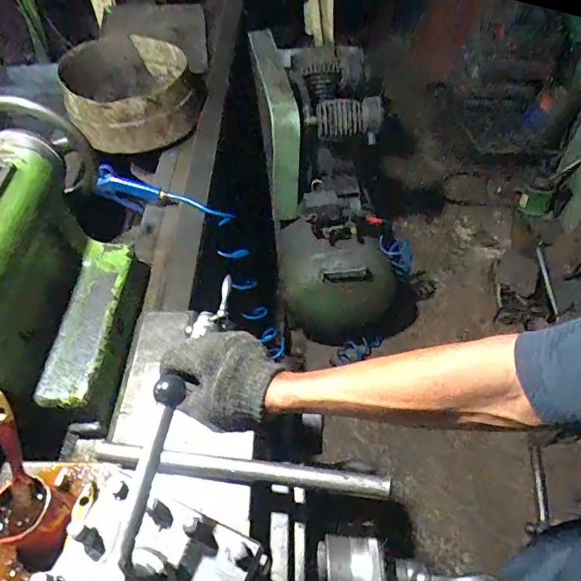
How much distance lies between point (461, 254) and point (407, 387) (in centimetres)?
169.3

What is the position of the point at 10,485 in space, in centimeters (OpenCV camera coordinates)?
(-29.2, 20.4, 48.1)

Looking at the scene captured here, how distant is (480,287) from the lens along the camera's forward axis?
6.135 feet

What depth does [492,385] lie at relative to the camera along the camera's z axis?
342mm

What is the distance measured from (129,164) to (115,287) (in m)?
0.510

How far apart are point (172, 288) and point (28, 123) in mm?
337

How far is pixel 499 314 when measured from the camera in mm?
1624

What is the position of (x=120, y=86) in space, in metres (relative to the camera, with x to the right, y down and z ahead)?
(-0.426, -0.511, 1.154)

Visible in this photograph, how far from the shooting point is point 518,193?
196.7cm

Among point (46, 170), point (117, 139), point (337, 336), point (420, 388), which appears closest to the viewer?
point (420, 388)

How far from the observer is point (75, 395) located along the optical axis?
0.626m

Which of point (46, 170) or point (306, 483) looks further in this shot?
point (46, 170)

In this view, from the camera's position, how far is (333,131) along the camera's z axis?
1226 mm

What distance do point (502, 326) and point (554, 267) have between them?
28.7 centimetres

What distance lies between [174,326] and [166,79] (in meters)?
0.771

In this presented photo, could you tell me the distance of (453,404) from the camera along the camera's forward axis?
0.367 meters

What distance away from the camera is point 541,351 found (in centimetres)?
32.0

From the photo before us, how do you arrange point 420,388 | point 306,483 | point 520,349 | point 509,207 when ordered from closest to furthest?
point 520,349, point 420,388, point 306,483, point 509,207

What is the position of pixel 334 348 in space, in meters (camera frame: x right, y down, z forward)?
(0.147, 0.195, 1.544)

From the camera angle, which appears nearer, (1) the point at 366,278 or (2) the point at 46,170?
(2) the point at 46,170

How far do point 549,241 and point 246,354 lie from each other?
1557 millimetres

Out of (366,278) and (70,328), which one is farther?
(366,278)

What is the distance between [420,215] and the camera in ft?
6.337
